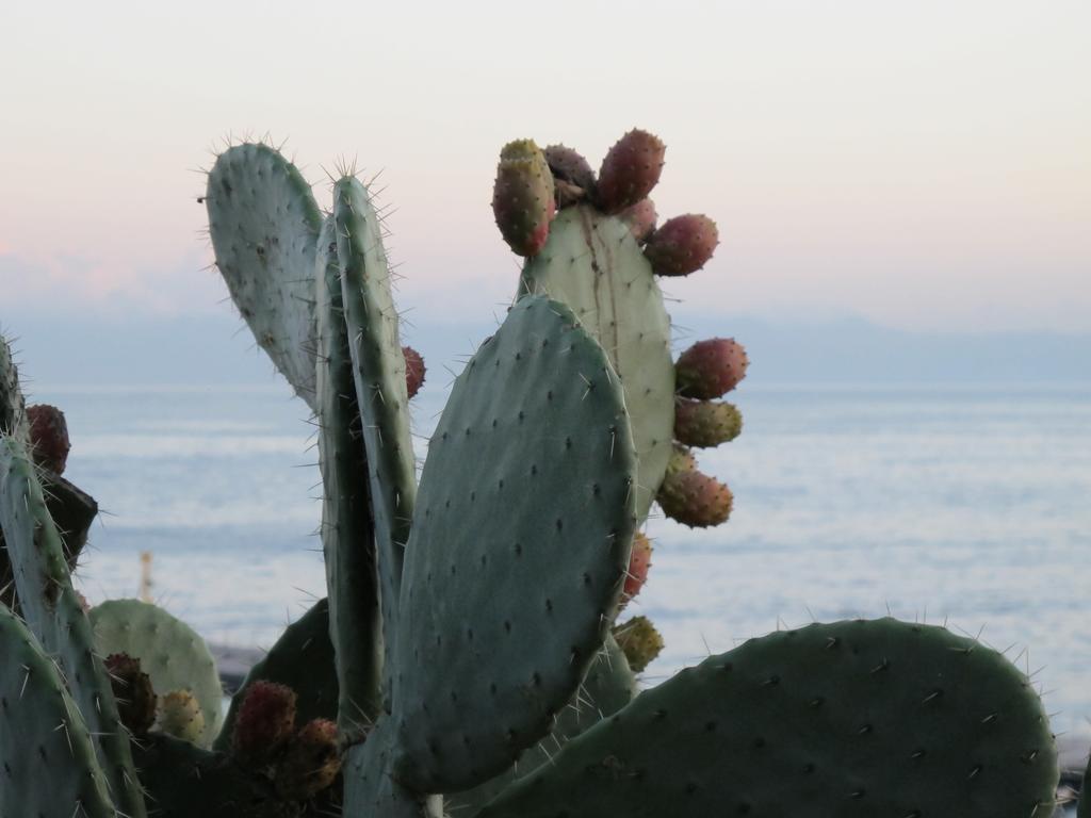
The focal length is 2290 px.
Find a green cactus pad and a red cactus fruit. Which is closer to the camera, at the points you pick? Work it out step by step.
Green cactus pad: pixel (375, 404), depth ≈ 143.0 cm
Red cactus fruit: pixel (524, 196), depth ≈ 168.2 cm
Comparison: 143.0 < 168.2
Closer to the camera: green cactus pad
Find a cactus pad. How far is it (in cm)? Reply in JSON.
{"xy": [510, 550], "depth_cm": 134.3}
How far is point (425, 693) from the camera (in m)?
1.39
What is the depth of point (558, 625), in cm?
131.0
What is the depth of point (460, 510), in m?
1.38
